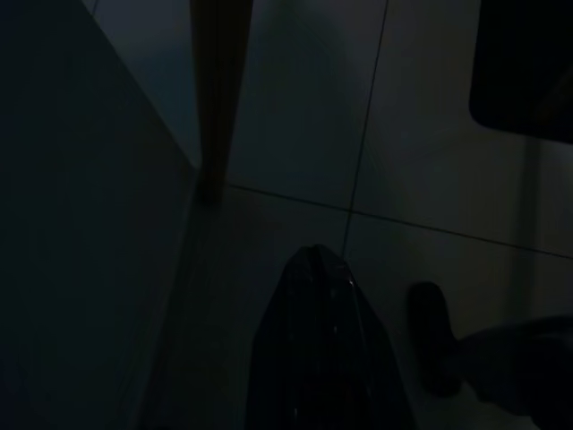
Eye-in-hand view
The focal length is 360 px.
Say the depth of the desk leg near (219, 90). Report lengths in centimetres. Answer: Looks like 32.5 centimetres.
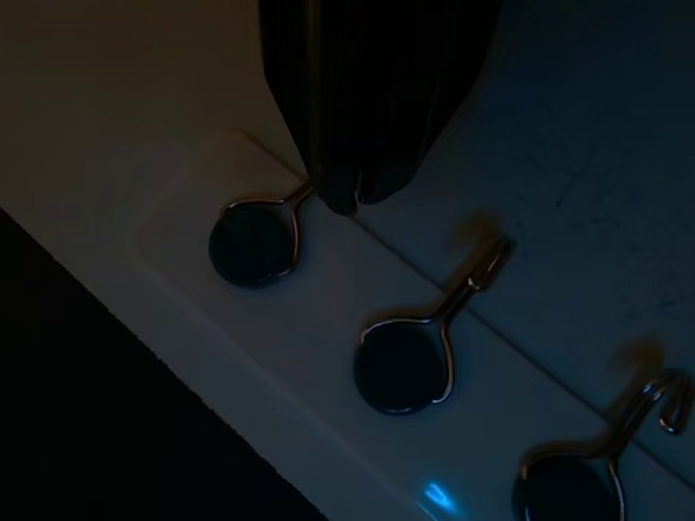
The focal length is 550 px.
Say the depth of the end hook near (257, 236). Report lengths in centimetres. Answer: Looks like 12.3 centimetres.
